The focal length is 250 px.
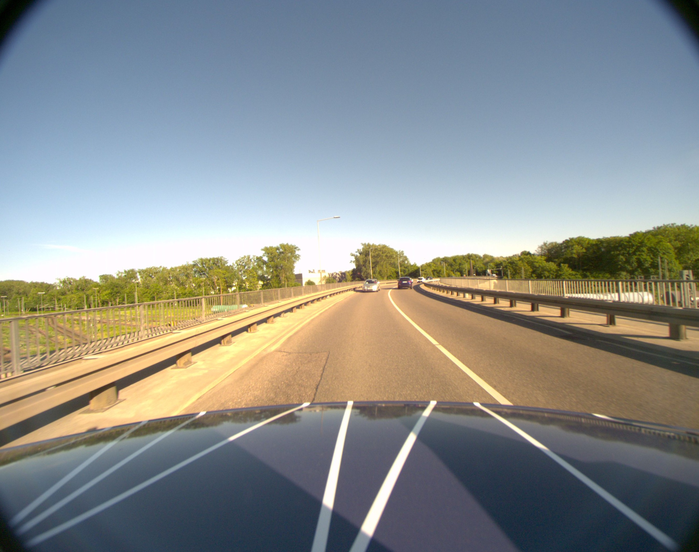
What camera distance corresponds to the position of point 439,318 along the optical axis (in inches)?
370

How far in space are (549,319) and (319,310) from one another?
9.07 metres

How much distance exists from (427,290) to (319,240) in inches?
520

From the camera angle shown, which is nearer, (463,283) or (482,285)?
(482,285)

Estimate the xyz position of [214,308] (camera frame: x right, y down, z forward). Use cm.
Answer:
(-534, 115, 960)

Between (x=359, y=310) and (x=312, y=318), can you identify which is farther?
(x=359, y=310)

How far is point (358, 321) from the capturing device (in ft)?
30.3

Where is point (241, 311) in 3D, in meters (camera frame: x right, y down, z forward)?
(-6.12, 1.84, 13.74)

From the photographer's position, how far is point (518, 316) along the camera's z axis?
8.86 m

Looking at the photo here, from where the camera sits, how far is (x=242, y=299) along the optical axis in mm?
11779

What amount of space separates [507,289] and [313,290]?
16.1m

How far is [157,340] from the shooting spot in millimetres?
7158

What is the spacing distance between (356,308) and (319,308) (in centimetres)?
204

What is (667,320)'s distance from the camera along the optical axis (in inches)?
186

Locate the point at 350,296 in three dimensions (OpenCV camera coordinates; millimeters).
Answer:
(-9, 1559, 21639)

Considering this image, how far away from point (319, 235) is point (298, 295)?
419 inches

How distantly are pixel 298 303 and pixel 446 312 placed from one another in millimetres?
6496

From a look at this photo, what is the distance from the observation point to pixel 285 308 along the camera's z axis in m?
8.96

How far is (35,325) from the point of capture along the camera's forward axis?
434 cm

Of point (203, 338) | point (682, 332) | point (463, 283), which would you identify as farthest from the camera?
point (463, 283)

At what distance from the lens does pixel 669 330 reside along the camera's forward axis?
484cm

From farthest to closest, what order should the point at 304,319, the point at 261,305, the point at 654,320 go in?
1. the point at 261,305
2. the point at 304,319
3. the point at 654,320

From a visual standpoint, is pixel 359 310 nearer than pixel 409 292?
Yes
